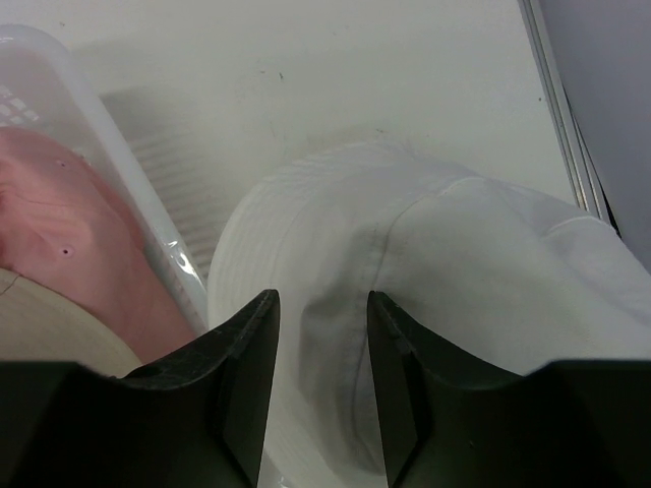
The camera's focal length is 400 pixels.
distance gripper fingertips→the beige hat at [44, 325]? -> Something like 7 in.
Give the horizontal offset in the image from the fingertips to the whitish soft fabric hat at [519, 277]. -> That's 3 in right.
